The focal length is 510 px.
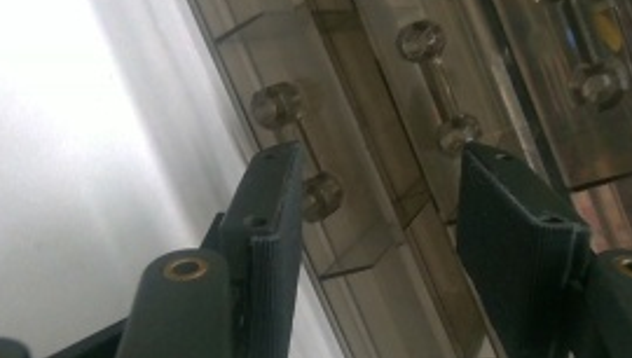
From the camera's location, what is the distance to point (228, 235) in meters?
0.07

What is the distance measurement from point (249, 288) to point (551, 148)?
3.41 inches

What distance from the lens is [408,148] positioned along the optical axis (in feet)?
0.45

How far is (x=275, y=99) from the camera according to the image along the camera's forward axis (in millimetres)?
139

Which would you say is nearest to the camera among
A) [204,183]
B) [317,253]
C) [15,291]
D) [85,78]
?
[15,291]

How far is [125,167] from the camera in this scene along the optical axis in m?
0.11

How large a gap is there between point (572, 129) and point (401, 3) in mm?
52

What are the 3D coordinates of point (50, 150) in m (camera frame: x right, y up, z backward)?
(-0.050, 0.005, -0.096)

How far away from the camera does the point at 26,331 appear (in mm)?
85

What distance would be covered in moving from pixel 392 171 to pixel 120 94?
0.07 metres

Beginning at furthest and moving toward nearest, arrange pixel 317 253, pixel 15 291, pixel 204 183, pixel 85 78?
pixel 317 253 > pixel 204 183 > pixel 85 78 > pixel 15 291

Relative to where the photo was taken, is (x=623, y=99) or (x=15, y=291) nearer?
(x=15, y=291)

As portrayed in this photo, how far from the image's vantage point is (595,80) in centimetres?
11.2

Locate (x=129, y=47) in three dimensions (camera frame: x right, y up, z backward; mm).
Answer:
(-43, 31, -118)

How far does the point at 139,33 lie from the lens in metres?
0.12

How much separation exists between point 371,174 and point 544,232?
72 mm

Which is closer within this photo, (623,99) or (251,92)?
(623,99)

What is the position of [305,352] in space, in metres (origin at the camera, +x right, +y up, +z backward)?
(-0.003, -0.046, -0.139)

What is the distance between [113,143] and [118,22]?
3.1 cm

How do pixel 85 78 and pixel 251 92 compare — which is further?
pixel 251 92

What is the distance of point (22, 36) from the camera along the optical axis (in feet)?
0.32

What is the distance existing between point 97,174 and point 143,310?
53 mm

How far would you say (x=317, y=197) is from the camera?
0.14 metres
